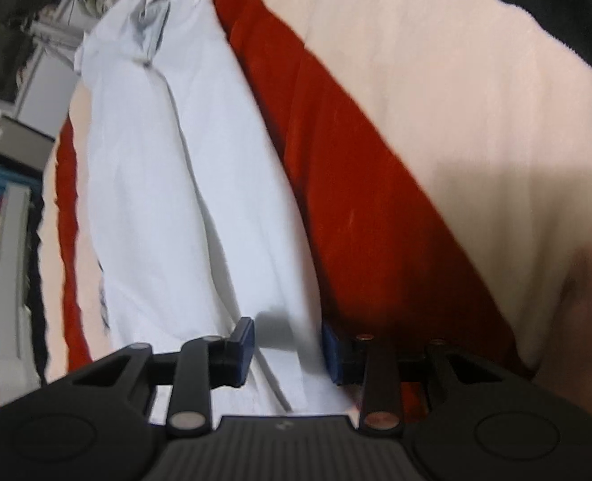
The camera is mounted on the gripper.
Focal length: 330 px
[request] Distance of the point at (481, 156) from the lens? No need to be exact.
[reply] approx. 0.13 meters
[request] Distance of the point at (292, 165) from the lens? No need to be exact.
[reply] approx. 0.18 meters
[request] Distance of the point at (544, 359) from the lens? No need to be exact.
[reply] approx. 0.10 meters
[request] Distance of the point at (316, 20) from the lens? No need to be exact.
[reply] approx. 0.20 meters
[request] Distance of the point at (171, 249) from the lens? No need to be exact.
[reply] approx. 0.21 meters
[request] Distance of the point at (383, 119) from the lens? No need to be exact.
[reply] approx. 0.16 meters
